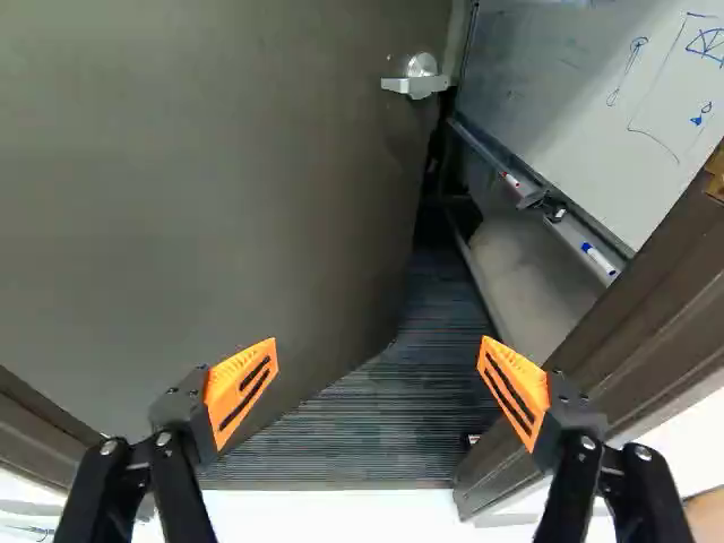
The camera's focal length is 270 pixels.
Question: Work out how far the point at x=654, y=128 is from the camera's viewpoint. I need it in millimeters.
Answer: It's roughly 578 mm from the lens.

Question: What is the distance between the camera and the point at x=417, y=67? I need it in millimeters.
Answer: Roughly 569 mm from the viewpoint.

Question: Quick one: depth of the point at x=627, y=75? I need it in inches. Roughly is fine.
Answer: The depth is 25 in.

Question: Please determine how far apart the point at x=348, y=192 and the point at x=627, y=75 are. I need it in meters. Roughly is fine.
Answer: Approximately 0.75 m.

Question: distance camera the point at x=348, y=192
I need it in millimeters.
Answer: 653 mm, roughly.

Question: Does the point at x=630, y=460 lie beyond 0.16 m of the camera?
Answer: no

